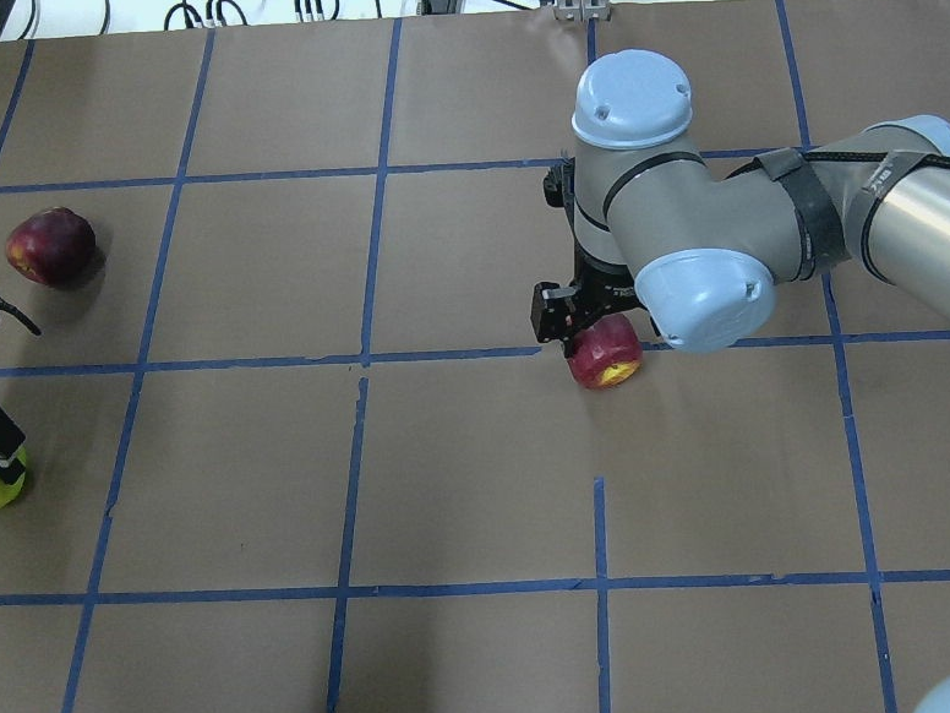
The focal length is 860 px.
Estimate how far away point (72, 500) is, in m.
0.84
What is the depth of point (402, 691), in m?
0.76
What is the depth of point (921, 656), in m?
0.75
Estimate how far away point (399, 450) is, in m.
0.85
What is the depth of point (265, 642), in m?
0.78
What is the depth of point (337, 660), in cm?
77.1
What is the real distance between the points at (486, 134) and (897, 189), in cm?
61.6
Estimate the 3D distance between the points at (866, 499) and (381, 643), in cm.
46.8
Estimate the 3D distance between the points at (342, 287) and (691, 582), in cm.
48.5
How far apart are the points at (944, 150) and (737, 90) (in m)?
0.52
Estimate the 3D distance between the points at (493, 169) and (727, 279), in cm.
55.0
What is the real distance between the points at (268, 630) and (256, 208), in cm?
47.6
